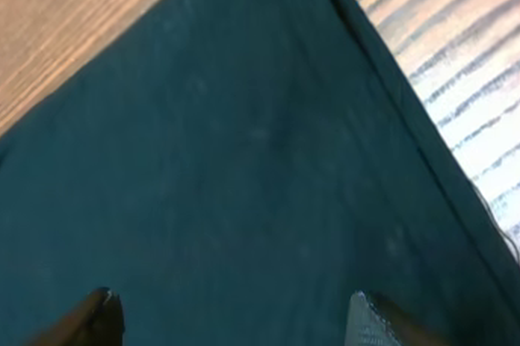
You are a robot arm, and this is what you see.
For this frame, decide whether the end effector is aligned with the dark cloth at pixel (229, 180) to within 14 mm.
no

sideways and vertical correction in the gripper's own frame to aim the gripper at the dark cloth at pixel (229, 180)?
left 2 mm and down 34 mm

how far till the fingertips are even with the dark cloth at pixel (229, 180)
112 mm

